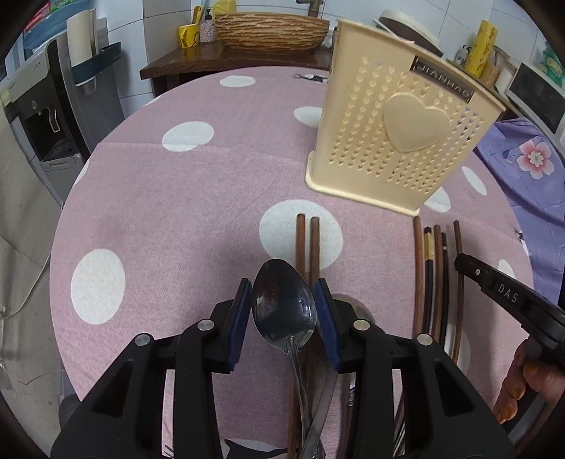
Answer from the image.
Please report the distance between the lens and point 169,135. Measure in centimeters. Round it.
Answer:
approximately 24 cm
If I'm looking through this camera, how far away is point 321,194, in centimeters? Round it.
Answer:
approximately 21 cm
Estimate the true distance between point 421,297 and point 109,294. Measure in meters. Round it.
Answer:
approximately 0.26 m
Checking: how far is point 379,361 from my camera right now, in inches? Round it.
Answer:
approximately 2 in
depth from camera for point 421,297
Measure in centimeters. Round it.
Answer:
approximately 15 cm
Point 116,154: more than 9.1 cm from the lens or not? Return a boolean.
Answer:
true
